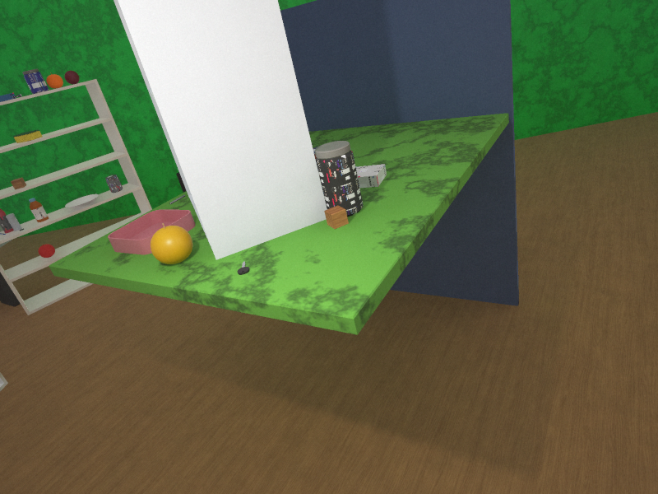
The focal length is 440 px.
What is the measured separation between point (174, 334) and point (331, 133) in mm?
1089

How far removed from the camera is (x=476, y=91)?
1302 millimetres

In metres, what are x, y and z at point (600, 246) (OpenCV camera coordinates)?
(1.108, -0.002, 1.801)

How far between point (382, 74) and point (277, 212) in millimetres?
809

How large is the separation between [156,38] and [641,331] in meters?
1.514

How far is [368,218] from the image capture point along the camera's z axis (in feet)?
2.740

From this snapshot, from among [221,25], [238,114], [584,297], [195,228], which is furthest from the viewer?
[584,297]

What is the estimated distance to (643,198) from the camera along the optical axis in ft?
6.783

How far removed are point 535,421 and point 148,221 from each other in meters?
1.112

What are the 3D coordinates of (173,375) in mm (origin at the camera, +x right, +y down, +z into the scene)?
(-587, 484, 1658)

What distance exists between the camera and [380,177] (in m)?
0.989

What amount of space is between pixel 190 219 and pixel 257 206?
254 millimetres

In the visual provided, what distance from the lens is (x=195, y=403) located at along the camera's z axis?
4.927ft

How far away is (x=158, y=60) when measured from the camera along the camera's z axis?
673 mm

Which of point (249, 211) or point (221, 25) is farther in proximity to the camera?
point (249, 211)

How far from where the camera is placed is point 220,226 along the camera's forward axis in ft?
2.623

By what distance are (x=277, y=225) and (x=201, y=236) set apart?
0.200 metres

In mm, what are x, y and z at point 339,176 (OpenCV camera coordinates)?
(19, -131, 821)

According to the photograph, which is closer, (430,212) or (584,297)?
(430,212)

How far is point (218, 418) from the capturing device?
1.415m

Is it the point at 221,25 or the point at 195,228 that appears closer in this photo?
the point at 221,25

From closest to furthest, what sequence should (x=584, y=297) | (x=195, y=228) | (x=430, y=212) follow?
(x=430, y=212), (x=195, y=228), (x=584, y=297)

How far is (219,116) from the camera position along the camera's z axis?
73.4 centimetres
